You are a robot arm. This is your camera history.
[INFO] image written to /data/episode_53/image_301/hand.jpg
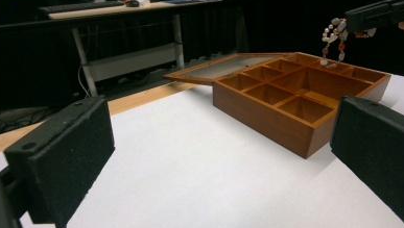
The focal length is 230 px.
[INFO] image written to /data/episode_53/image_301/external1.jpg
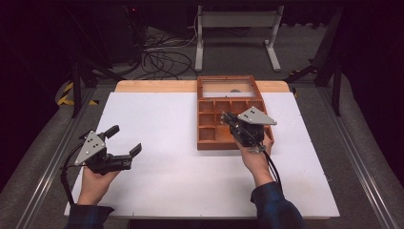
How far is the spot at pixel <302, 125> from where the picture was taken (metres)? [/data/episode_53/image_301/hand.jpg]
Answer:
about 0.278 metres
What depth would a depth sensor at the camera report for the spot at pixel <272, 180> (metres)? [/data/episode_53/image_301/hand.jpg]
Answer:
about 0.265 metres
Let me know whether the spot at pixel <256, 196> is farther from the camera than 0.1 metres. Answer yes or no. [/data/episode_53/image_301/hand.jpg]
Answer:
yes
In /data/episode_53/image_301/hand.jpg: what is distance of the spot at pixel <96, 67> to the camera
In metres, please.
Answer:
about 1.639 metres
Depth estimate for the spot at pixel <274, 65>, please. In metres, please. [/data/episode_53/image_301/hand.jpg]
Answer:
about 0.479 metres
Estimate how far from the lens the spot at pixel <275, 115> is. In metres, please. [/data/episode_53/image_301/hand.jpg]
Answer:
about 0.307 metres
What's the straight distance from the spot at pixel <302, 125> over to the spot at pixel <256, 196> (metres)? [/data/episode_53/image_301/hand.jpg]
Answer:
about 0.105 metres
